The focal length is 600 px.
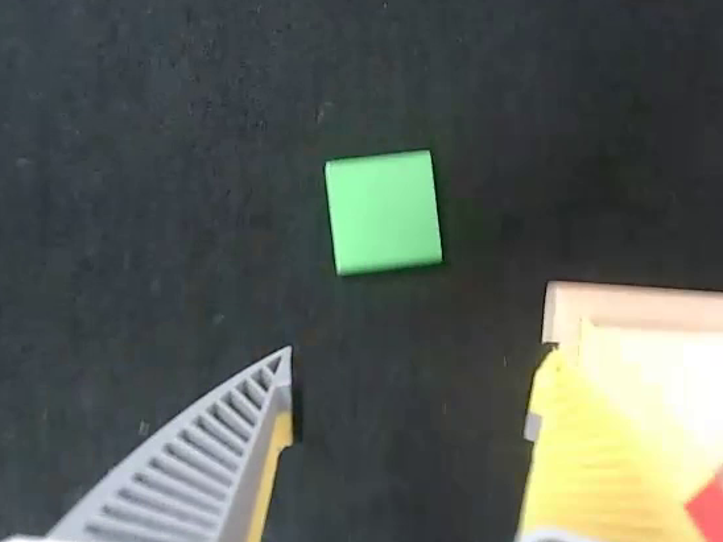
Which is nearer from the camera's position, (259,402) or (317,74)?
(259,402)

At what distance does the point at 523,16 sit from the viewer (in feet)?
0.665

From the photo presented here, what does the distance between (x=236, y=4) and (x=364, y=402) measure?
139 millimetres

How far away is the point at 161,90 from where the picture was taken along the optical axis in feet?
0.651

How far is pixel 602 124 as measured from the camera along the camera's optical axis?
20.4 centimetres

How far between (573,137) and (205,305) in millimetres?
134

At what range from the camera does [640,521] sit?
0.084 metres

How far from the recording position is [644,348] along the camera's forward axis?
0.672 feet

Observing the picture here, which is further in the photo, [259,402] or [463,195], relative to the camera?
[463,195]

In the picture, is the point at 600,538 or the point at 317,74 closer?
the point at 600,538

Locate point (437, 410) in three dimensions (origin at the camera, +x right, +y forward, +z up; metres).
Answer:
(0.025, 0.201, -0.046)

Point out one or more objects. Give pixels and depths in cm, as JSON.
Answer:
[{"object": "green square", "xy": [383, 212], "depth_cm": 19.5}]

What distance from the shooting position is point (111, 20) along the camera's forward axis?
7.71 inches

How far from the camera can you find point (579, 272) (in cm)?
20.5

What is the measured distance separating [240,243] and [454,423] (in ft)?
0.306

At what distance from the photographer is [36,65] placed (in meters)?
0.194

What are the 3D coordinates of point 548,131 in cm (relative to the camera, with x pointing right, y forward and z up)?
(6.2, 20.4, 4.6)

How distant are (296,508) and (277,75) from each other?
5.68 inches
